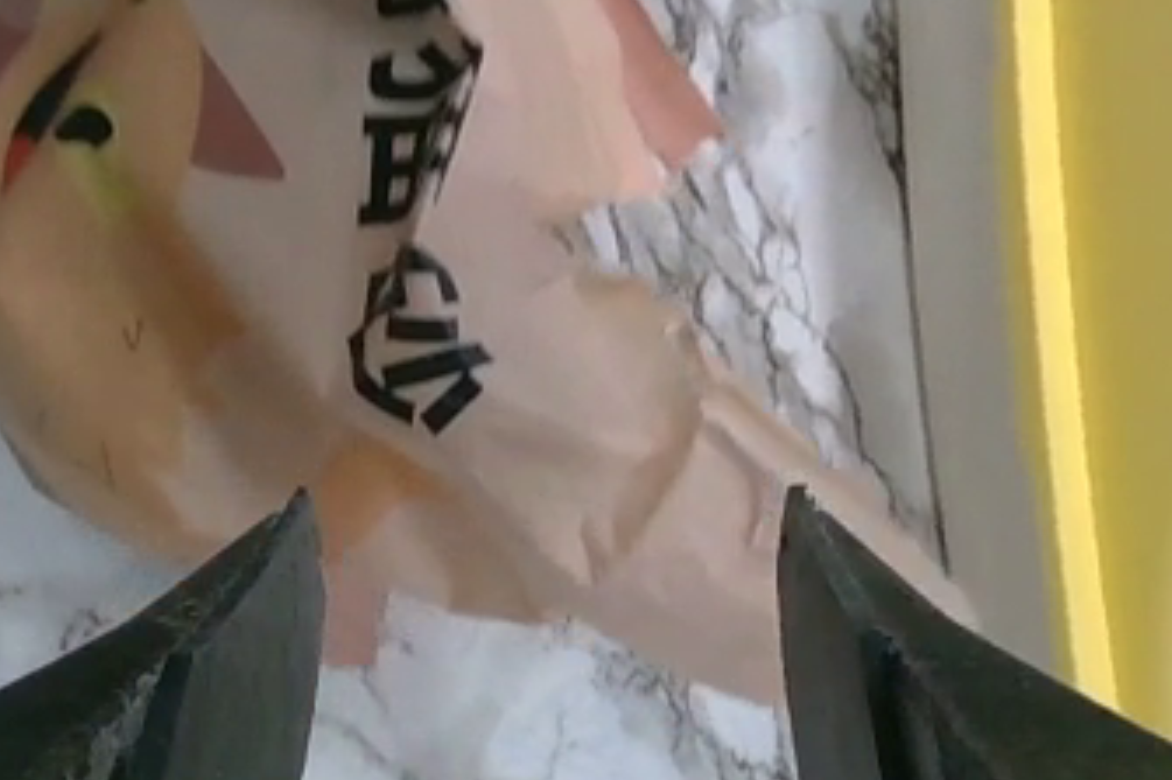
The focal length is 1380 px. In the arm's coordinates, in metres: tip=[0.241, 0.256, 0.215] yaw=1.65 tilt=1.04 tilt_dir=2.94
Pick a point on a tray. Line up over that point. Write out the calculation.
Tray: pixel (1023, 187)
Spot straight below the gripper: (217, 528)
Offset right in the image ≈ 0.177 m
Offset up in the image ≈ 0.081 m
Image right, in the arm's axes = (cos(yaw), sin(yaw)) = (cos(1.65), sin(1.65)) = (-0.079, 0.997)
Image up, in the arm's axes = (-sin(yaw), cos(yaw)) = (-0.997, -0.079)
Move = offset right * image right + offset up * image up = 0.177 * (-0.079, 0.997) + 0.081 * (-0.997, -0.079) = (-0.095, 0.170) m
New position = tip + move = (0.241, 0.256) + (-0.095, 0.170) = (0.146, 0.426) m
Distance to move = sqrt((-0.095)^2 + 0.170^2) = 0.195 m
Lined up before the move (within 0.02 m)? 0.195 >= 0.02, so no
